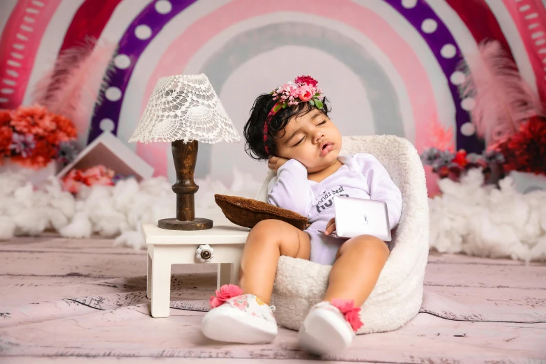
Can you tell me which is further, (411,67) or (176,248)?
(411,67)

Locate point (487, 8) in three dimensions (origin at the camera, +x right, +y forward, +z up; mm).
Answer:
(1094, 2787, 886)

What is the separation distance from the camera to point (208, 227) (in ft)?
4.91

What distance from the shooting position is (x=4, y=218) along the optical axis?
2457mm

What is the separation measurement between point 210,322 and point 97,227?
1.66 metres

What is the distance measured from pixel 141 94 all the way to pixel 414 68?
141 cm

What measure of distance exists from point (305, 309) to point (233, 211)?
1.08ft

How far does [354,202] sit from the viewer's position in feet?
4.58

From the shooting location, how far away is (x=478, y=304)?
1603 mm

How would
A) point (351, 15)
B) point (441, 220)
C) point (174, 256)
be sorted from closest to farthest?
point (174, 256), point (441, 220), point (351, 15)

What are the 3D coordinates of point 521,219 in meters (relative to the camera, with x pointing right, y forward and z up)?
(1.04, 2.30, -0.16)

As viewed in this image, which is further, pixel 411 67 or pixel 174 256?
pixel 411 67

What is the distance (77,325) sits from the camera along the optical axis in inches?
50.1

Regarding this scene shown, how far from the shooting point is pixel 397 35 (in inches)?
111

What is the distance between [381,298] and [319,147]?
51 centimetres

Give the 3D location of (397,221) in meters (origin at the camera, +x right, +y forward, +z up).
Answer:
(0.34, 1.49, -0.11)

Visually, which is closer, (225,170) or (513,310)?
(513,310)

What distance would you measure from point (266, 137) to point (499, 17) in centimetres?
177

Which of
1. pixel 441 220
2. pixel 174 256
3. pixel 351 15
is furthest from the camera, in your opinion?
pixel 351 15

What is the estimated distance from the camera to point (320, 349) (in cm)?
108

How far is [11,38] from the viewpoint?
9.01ft

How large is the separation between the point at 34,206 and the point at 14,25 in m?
0.93

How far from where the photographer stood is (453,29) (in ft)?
9.14
